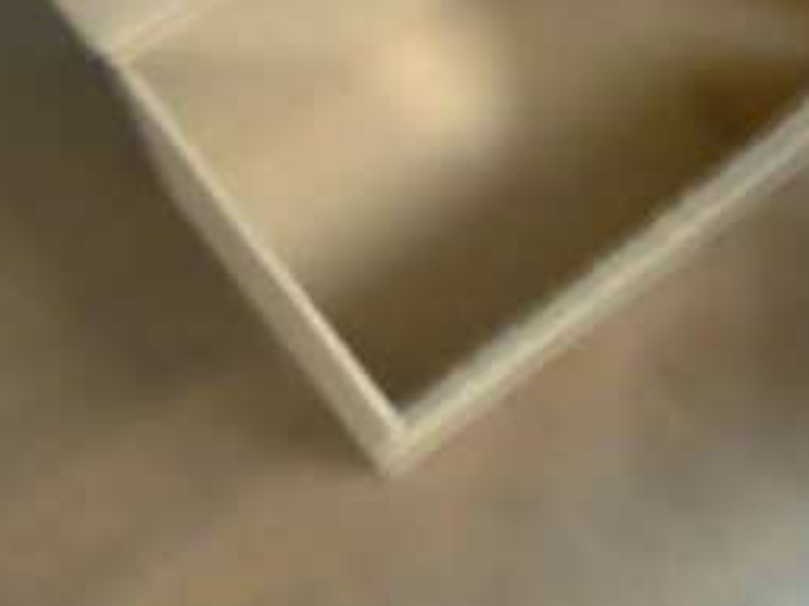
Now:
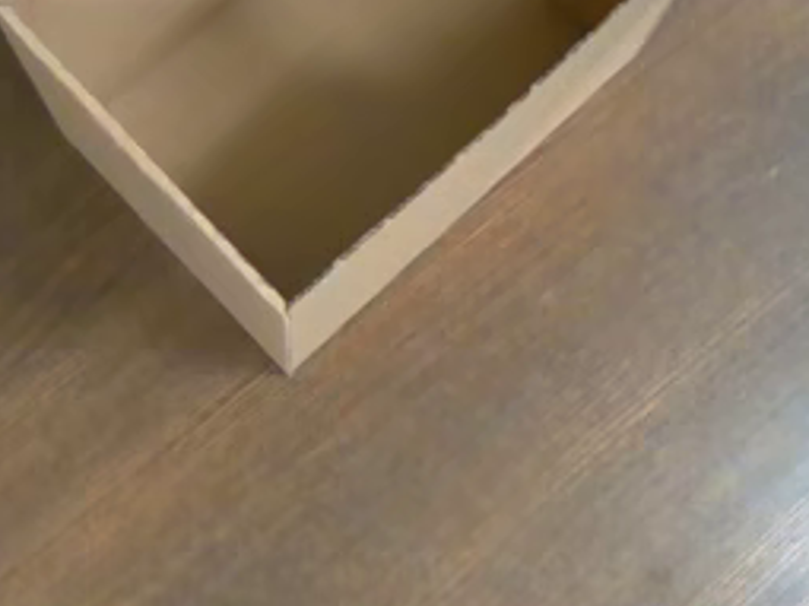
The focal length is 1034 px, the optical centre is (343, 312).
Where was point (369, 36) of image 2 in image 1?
[503, 116]
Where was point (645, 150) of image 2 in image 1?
[795, 267]
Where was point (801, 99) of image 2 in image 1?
out of view
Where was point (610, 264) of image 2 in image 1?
[746, 389]
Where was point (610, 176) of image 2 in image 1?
[754, 291]
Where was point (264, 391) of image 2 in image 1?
[358, 494]
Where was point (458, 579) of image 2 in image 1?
out of view
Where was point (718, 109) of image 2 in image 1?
out of view
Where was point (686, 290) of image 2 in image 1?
out of view
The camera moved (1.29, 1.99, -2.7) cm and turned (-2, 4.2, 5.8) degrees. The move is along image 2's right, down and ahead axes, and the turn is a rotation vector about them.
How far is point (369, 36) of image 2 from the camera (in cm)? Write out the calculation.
Match in image 1: (503, 116)
Lens distortion: small
With the camera's turn undone = (503, 116) rotated by (2, -4.2, -5.8) degrees = (405, 69)
Shift in x = 405 - 369 = 36 px
Pixels from centre = 405 - 343 = 62 px
Depth = (focal length * move right - pixels from centre * move ahead) / shift = (1034 * 1.29 - 62 * (-2.7)) / 36 = (1333.86 - (-167.4)) / 36 = 1501.26 / 36 = 41.7 cm
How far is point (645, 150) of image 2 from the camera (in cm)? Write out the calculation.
Match in image 1: (795, 267)
Lens distortion: small
With the camera's turn undone = (795, 267) rotated by (2, -4.2, -5.8) degrees = (700, 192)
Shift in x = 700 - 645 = 55 px
Pixels from centre = 700 - 343 = 357 px
Depth = (focal length * move right - pixels from centre * move ahead) / shift = (1034 * 1.29 - 357 * (-2.7)) / 55 = (1333.86 - (-963.9)) / 55 = 2297.76 / 55 = 41.8 cm
